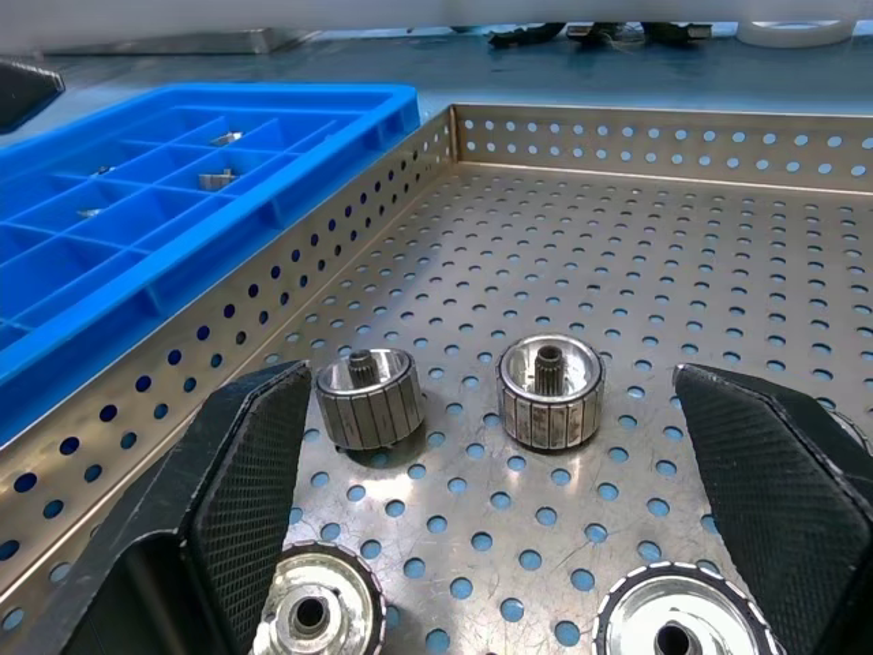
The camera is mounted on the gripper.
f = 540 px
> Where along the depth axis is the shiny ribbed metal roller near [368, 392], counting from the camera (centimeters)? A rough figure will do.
18 cm.
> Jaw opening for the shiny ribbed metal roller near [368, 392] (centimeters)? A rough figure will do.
3 cm.
